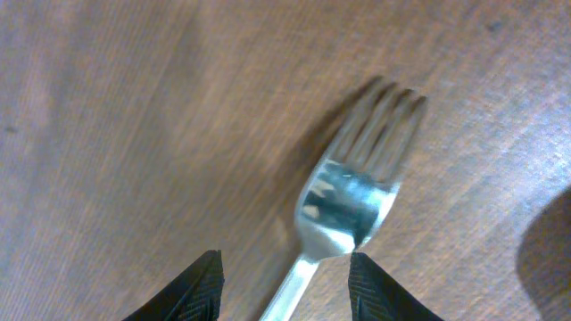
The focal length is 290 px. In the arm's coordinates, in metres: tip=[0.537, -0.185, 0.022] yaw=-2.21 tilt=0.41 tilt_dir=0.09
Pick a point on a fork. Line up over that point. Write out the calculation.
Fork: at (348, 195)
Going straight down, the gripper lands at: (299, 238)
Offset right in the image ≈ 0.020 m
Offset up in the image ≈ 0.020 m
Image right, in the arm's axes = (cos(yaw), sin(yaw)) = (cos(-2.21), sin(-2.21)) = (-0.597, -0.803)
Image up, in the arm's axes = (-sin(yaw), cos(yaw)) = (0.803, -0.597)
Move = offset right × image right + offset up × image up = 0.020 × (-0.597, -0.803) + 0.020 × (0.803, -0.597) = (0.004, -0.028) m
Target = tip + move = (0.537, -0.185) + (0.004, -0.028) = (0.541, -0.213) m
Length of the move = √(0.004² + (-0.028)²) = 0.028 m
Already lined up (within 0.02 m)? 0.028 ≥ 0.02, so no
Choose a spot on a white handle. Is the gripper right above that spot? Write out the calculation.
White handle: at (284, 308)
Going straight down, the gripper lands at: (299, 238)
Offset right in the image ≈ -0.006 m
Offset up in the image ≈ -0.034 m
Image right, in the arm's axes = (cos(yaw), sin(yaw)) = (cos(-2.21), sin(-2.21)) = (-0.597, -0.803)
Image up, in the arm's axes = (-sin(yaw), cos(yaw)) = (0.803, -0.597)
Move = offset right × image right + offset up × image up = -0.006 × (-0.597, -0.803) + (-0.034) × (0.803, -0.597) = (-0.024, 0.025) m
Target = tip + move = (0.537, -0.185) + (-0.024, 0.025) = (0.513, -0.160) m
Length of the move = √((-0.024)² + 0.025²) = 0.035 m
Lined up (within 0.02 m)? 0.035 ≥ 0.02, so no
